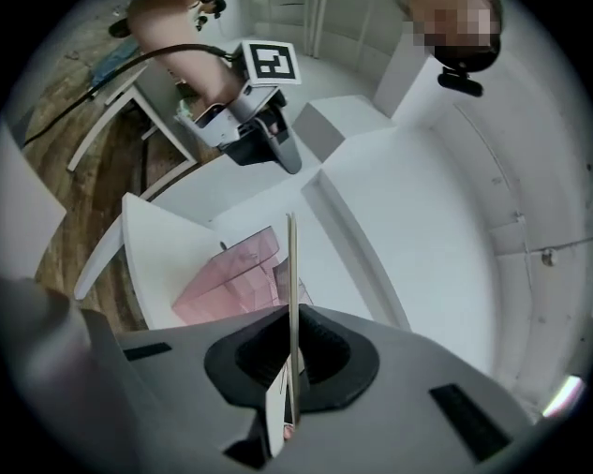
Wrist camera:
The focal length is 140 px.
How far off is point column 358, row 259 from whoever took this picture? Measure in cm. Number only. 90.2
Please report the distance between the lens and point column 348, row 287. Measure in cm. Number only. 87.1
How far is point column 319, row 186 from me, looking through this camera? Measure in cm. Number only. 98.2
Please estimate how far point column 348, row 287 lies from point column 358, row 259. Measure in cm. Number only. 19.8
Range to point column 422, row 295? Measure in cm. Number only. 72.1
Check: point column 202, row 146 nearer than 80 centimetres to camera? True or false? false
